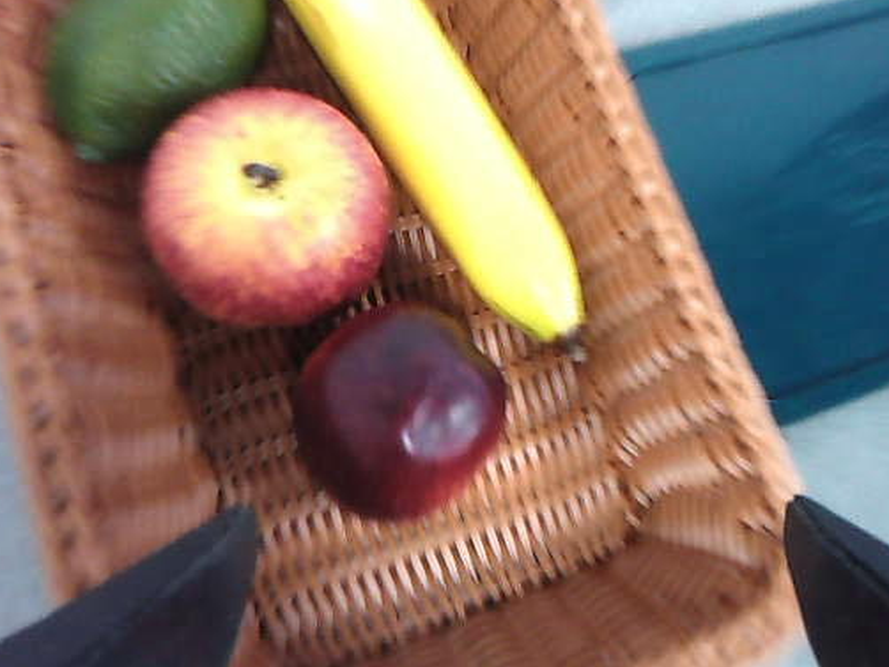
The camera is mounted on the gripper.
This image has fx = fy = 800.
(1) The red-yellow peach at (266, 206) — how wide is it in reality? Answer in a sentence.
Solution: In reality, the red-yellow peach at (266, 206) is 68 millimetres wide.
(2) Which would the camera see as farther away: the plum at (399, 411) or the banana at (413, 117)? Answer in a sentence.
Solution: Comparing the banana at (413, 117) and the plum at (399, 411), the more distant object is the banana.
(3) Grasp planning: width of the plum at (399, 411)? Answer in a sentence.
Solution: The plum at (399, 411) is roughly 60 millimetres across.
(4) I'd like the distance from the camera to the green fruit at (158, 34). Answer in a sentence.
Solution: From the viewpoint of this photo, the green fruit at (158, 34) is 243 millimetres away.
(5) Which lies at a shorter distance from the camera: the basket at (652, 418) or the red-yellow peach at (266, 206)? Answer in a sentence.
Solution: Comparing the basket at (652, 418) and the red-yellow peach at (266, 206), the smaller distance from the camera belongs to the red-yellow peach.
